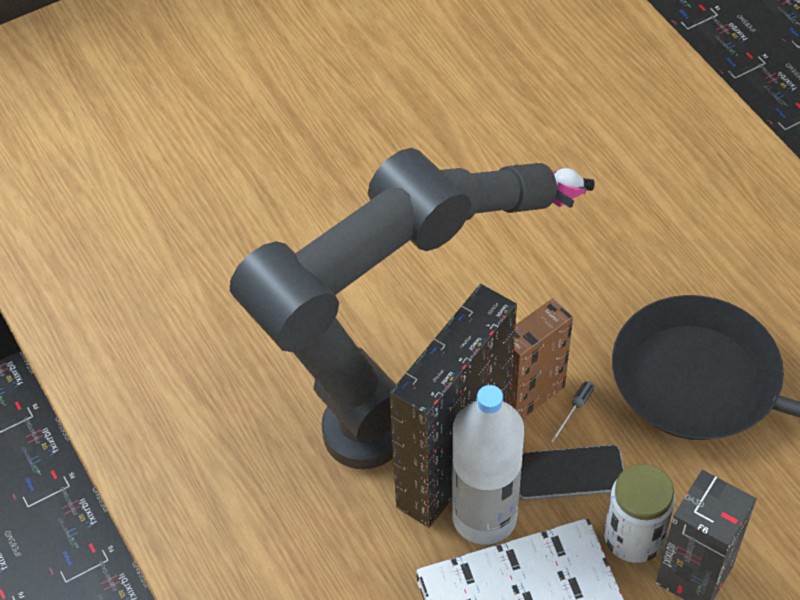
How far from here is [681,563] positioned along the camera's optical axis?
1.997 meters

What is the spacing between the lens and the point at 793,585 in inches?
81.71

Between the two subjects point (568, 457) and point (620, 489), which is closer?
point (620, 489)

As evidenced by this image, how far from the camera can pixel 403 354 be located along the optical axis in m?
2.295

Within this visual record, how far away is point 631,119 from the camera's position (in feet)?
8.338

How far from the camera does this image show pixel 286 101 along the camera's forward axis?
8.467ft

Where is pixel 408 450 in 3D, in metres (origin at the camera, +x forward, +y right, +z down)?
(1.993, 0.011, 0.190)

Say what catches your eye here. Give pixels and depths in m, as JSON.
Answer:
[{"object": "jar", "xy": [639, 513], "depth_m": 1.990}, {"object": "phone", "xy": [569, 472], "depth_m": 2.169}]

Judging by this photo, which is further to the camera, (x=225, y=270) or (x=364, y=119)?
(x=364, y=119)

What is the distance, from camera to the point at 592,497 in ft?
7.073

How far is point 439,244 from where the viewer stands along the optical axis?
1967 millimetres

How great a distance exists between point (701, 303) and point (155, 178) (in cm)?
87.1

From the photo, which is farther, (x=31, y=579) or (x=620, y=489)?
(x=31, y=579)

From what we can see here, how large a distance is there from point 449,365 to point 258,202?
2.132 feet

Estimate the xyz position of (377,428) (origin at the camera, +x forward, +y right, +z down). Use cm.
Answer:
(212.1, -3.0, 17.3)

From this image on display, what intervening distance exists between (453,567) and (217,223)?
2.286ft

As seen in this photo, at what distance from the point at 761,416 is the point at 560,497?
30.0cm

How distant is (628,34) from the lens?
2648mm
